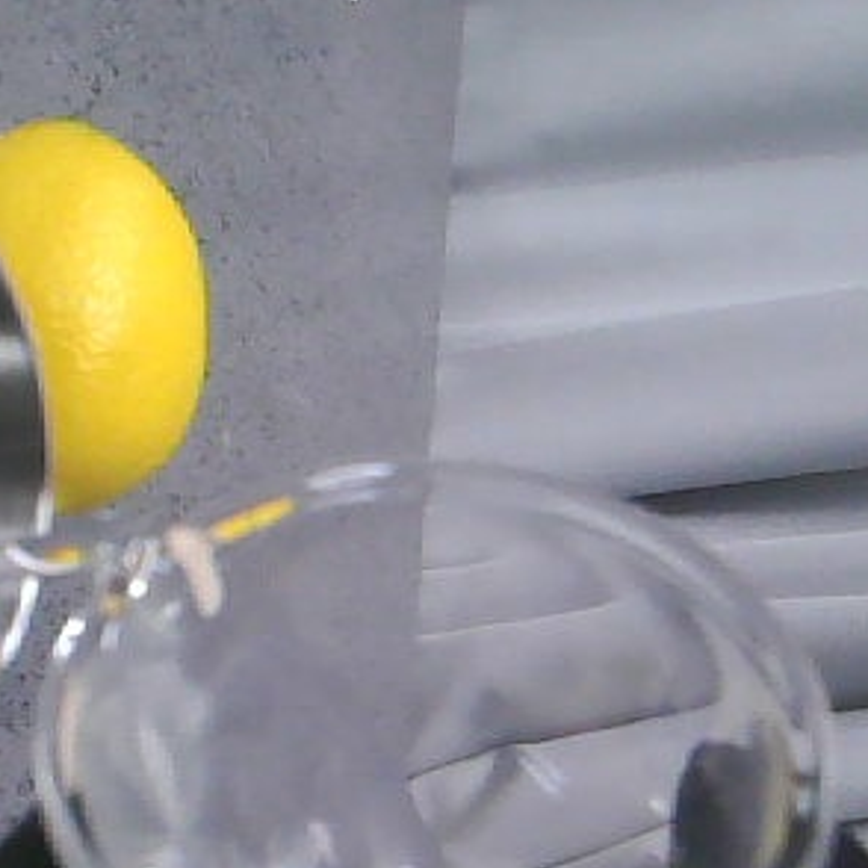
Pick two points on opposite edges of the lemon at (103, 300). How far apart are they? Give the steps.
Real size ≈ 7.6 cm
Edges: (42, 122), (161, 468)
Apparent size = √((161 - 42)² + (468 - 122)²) = 366 px
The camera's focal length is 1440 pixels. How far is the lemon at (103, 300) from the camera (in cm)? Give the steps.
Distance = focal length × real size / apparent size = 1440 × 7.6 / 366 = 29.9 cm
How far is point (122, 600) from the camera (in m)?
0.10
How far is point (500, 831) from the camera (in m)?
0.12
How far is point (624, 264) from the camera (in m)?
0.72
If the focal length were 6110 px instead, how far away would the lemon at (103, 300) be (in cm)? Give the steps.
Distance = focal length × real size / apparent size = 6110 × 7.6 / 366 = 126.9 cm
